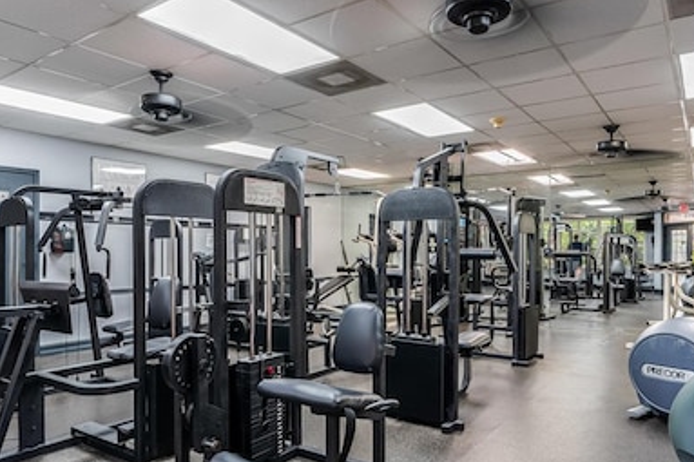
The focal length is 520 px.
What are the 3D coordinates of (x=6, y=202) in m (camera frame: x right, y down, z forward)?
(-2.36, -0.20, 3.61)

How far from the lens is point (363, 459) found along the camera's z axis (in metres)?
3.05

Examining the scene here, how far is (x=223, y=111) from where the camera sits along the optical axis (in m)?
5.66

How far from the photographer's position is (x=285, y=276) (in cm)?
575

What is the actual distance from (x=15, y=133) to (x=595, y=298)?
11719mm

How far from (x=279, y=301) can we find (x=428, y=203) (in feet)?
7.38

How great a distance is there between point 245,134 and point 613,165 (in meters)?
6.11

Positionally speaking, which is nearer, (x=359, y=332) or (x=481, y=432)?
(x=359, y=332)

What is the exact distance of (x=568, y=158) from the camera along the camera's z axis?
8.26 meters

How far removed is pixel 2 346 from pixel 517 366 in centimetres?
474

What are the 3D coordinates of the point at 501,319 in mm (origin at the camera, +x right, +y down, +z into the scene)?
(2755, 1598, 9276)

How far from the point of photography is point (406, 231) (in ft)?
12.6

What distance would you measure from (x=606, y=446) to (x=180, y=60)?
4.17m

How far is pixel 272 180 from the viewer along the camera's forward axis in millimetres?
2785

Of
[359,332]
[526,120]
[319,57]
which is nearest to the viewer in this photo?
[359,332]

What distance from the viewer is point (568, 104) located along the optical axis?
17.8 feet

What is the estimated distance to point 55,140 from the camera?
6.65 m

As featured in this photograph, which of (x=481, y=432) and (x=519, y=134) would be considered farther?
(x=519, y=134)

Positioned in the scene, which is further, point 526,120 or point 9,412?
point 526,120

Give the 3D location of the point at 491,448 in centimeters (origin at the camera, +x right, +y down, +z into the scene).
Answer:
(93, 139, 329)

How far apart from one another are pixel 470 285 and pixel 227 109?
4.09 metres

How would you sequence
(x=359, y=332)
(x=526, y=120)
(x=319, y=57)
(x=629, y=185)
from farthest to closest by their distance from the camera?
(x=629, y=185) → (x=526, y=120) → (x=319, y=57) → (x=359, y=332)

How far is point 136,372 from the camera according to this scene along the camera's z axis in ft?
9.71
